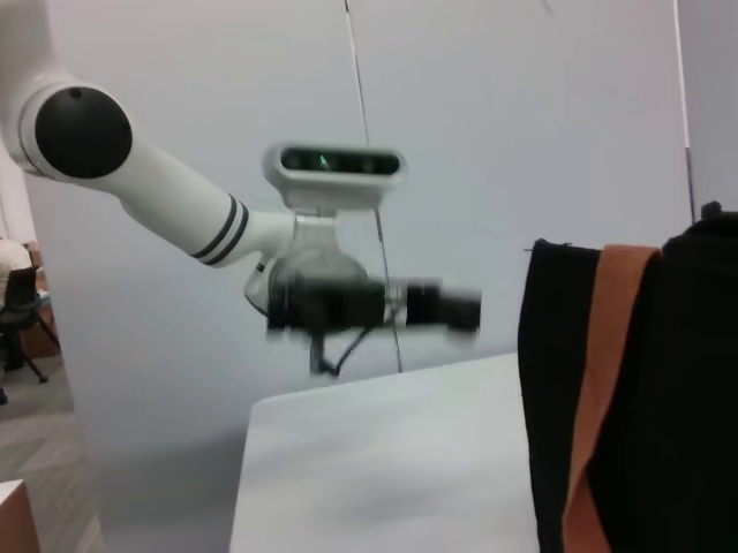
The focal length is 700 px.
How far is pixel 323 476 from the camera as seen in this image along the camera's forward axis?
63.5cm

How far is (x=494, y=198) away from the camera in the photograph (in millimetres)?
871

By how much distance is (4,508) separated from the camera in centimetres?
124.1

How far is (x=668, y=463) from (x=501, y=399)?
454 mm

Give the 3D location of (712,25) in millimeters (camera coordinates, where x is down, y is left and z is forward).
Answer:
(-303, -401, 844)

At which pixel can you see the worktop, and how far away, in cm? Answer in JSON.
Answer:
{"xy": [381, 462], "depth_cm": 64.2}

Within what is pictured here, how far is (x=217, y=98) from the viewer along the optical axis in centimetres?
81.4

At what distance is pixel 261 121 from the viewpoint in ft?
2.701

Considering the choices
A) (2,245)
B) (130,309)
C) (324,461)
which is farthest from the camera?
(2,245)

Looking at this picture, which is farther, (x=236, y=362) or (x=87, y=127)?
(x=236, y=362)

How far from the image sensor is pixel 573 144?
2.871 ft

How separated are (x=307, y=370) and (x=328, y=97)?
1.104 ft

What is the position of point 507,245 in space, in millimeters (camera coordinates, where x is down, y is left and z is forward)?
(-41, -165, 882)

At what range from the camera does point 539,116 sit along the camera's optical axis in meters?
0.865

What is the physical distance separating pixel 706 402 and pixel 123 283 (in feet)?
2.330

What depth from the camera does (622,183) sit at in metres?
0.889

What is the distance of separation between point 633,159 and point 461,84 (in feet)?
0.787

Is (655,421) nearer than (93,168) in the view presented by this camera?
Yes
